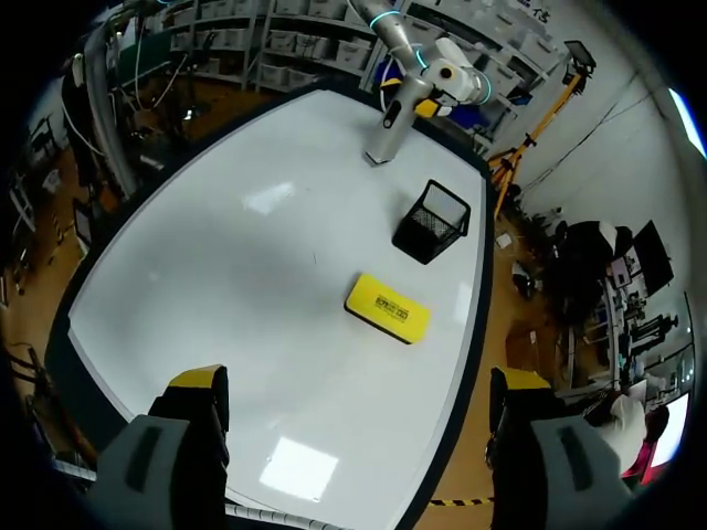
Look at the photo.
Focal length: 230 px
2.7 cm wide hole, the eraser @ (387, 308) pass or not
No

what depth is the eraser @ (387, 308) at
28.6 cm

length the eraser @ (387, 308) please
11.4 cm

